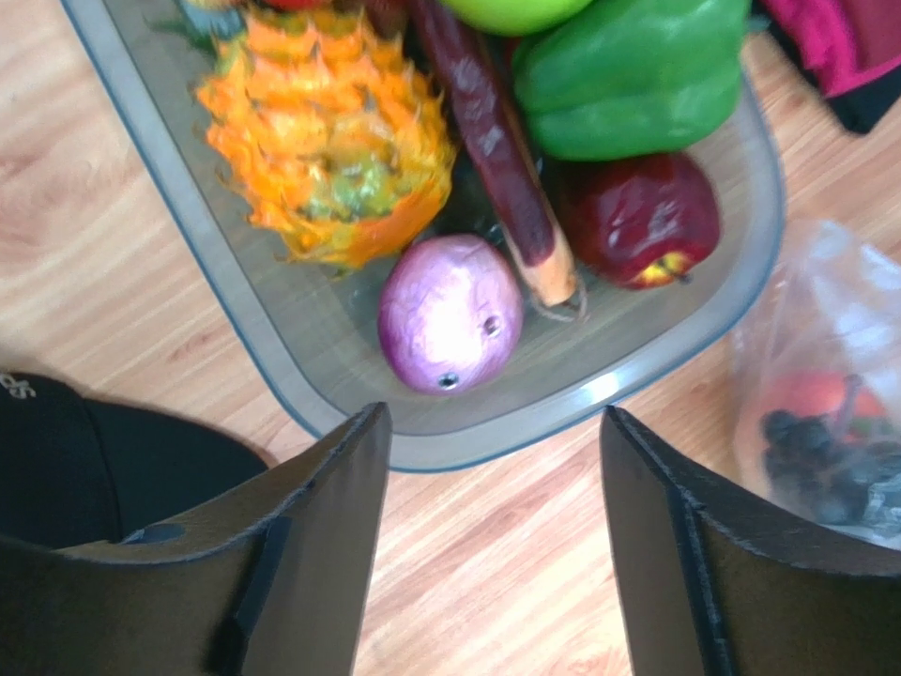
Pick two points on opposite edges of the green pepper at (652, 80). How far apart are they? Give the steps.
Actual size: about 8.7 cm
Edge pixels: (514, 80), (742, 80)
Apparent size = 742 - 514 = 228 px
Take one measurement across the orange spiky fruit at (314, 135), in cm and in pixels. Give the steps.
Actual size: about 8.8 cm
Edge pixels: (232, 179), (424, 77)
Apparent size = sqrt((424 - 232)^2 + (179 - 77)^2) = 217 px
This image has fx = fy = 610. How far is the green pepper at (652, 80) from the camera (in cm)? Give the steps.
Depth = focal length * actual size / apparent size = 610 * 8.7 / 228 = 23.3 cm
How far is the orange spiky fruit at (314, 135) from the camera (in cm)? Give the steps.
Depth = focal length * actual size / apparent size = 610 * 8.8 / 217 = 24.7 cm
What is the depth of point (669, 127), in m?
0.239
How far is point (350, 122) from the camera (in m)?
0.227
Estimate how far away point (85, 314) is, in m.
0.313
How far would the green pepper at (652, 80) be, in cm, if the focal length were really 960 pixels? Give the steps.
Depth = focal length * actual size / apparent size = 960 * 8.7 / 228 = 36.6 cm
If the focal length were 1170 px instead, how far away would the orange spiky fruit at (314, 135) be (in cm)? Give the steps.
Depth = focal length * actual size / apparent size = 1170 * 8.8 / 217 = 47.4 cm
